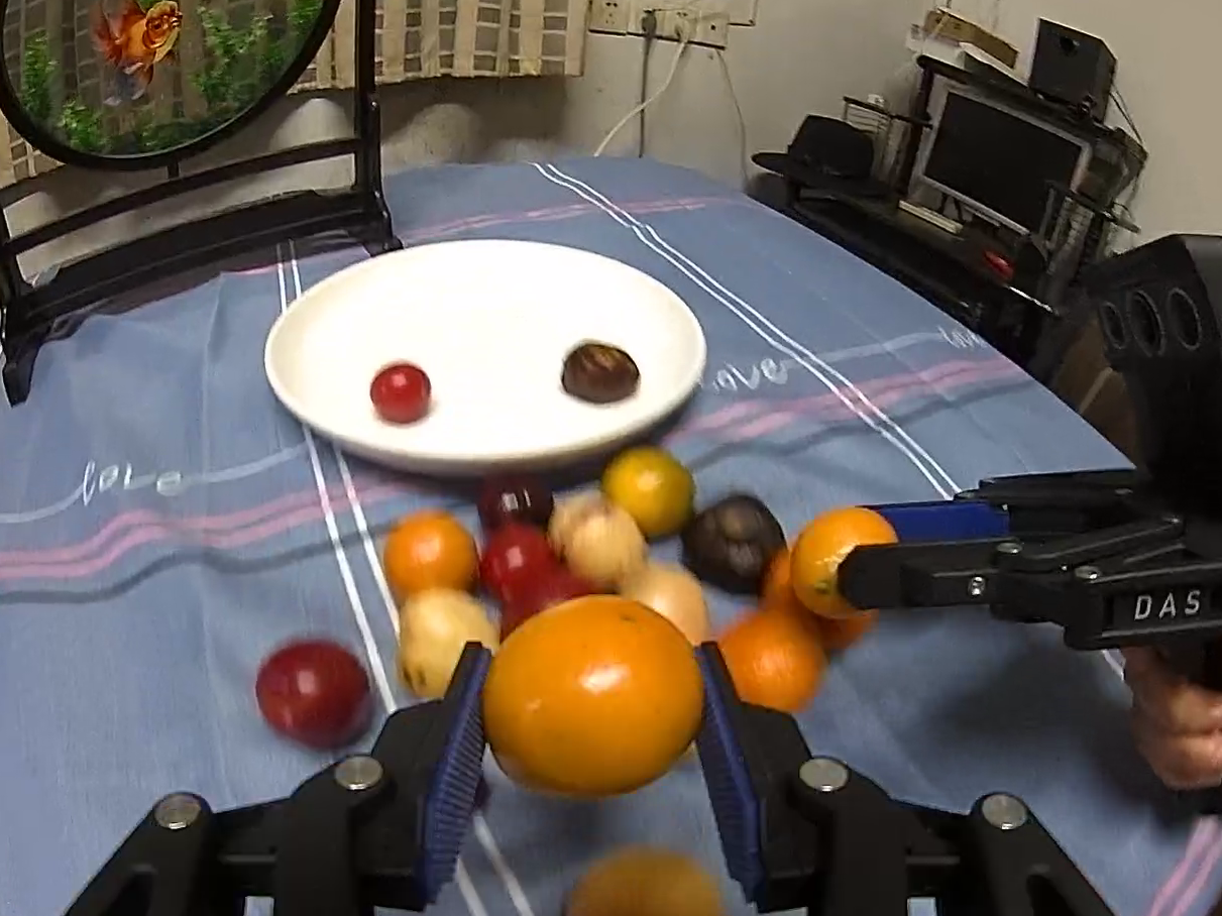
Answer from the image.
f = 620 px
<question>If the rule is 'grab the monitor located at 1003,156 unless it is closer to the camera than the loose red fruit located at 314,691', should the monitor located at 1003,156 be grabbed?</question>
<answer>Yes</answer>
<question>Which of the orange located at 645,913 or the monitor located at 1003,156 would a wiper moving upward from the image's bottom border reach sooner?</question>
<answer>The orange</answer>
<question>If the loose red fruit located at 314,691 slid steadily rightward across the picture while the dark brown fruit located at 601,373 stayed put, would their side-to-side gap shrink at first?</question>
<answer>Yes</answer>
<question>Moving sideways, through which edge could the loose red fruit located at 314,691 leave the frame after the shorter trip: left or right?</question>
<answer>Left</answer>
<question>Which of the loose red fruit located at 314,691 or the dark brown fruit located at 601,373 has the larger y coordinate if y increases upward in the image?</question>
<answer>The dark brown fruit</answer>
